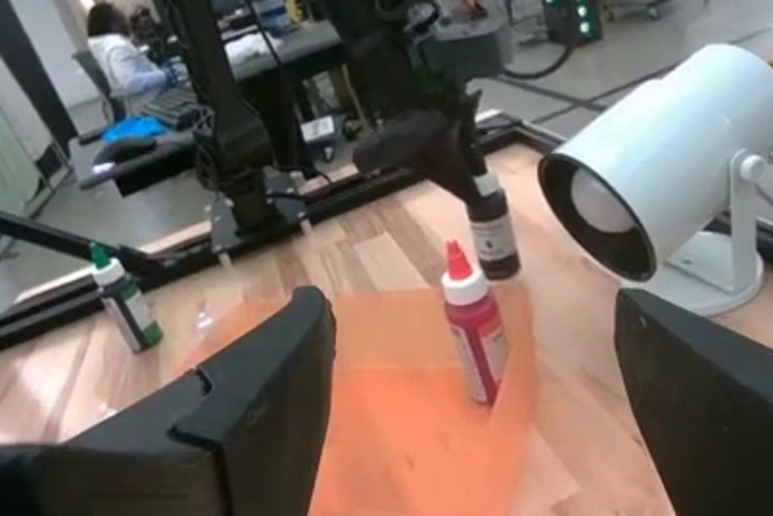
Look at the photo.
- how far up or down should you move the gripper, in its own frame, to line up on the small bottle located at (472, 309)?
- 144 mm down.
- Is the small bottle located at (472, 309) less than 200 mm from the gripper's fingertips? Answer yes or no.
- No.
